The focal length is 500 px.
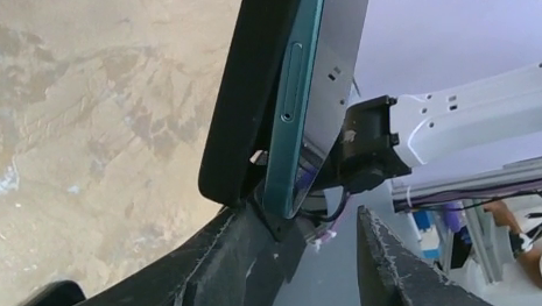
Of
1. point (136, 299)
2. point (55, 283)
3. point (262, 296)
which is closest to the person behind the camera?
point (136, 299)

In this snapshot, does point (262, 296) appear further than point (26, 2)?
Yes

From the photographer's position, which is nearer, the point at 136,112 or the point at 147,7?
the point at 136,112

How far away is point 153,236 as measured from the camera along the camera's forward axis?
1.352 feet

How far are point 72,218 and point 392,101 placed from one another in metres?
0.319

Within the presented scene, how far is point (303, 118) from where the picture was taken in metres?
0.127

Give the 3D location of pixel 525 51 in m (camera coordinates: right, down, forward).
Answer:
(0.385, -0.153, 0.713)

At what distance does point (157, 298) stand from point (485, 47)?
759mm

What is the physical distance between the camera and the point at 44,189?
13.43 inches

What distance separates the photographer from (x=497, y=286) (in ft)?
4.943

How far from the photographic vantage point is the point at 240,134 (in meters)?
0.128

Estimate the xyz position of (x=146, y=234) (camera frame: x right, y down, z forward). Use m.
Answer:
(-0.096, 0.063, 0.406)

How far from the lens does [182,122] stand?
466mm

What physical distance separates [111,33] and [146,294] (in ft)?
1.198

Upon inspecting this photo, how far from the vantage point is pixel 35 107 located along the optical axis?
13.63 inches

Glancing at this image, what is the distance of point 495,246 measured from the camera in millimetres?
1461

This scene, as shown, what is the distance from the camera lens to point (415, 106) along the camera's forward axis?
0.498 metres

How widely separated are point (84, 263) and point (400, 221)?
2.165ft

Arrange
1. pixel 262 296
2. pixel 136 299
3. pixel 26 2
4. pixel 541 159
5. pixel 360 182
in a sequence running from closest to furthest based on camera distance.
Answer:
pixel 136 299 → pixel 26 2 → pixel 262 296 → pixel 360 182 → pixel 541 159

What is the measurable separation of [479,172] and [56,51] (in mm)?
698

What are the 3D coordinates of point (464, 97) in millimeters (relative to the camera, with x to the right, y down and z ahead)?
(191, -55, 473)

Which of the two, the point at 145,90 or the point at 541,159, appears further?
the point at 541,159

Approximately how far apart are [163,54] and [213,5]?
114 mm
